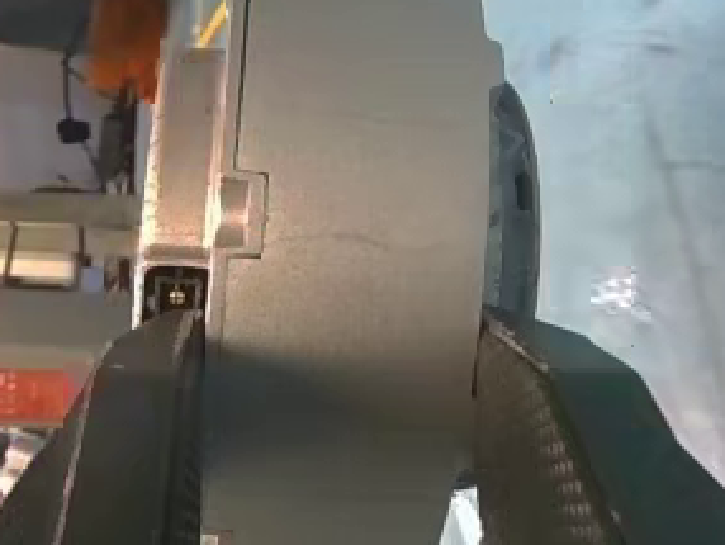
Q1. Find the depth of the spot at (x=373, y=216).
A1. 9.5 cm

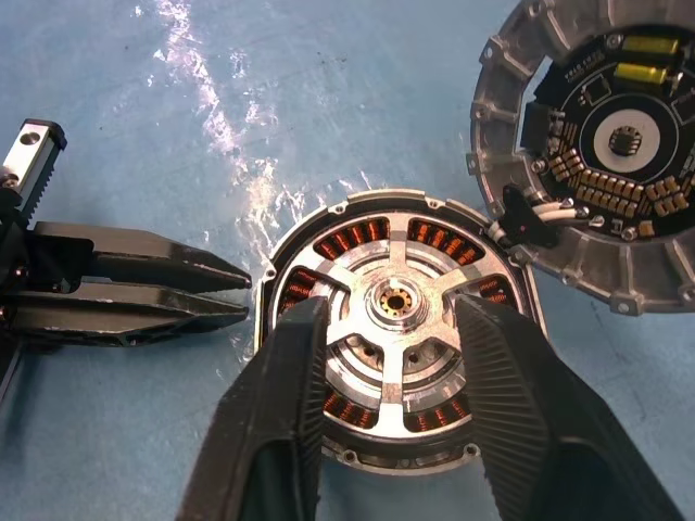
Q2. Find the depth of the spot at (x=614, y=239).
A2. 12.2 cm

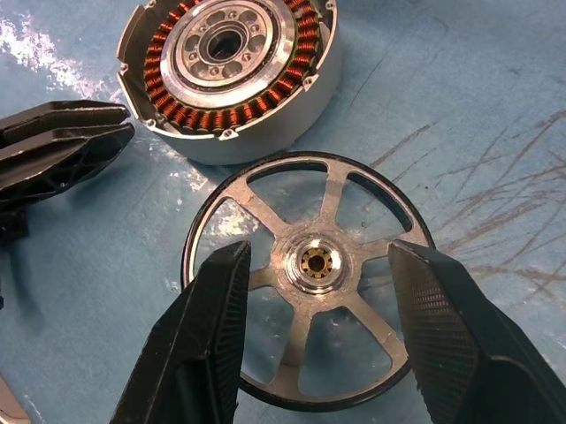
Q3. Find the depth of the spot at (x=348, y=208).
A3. 14.3 cm

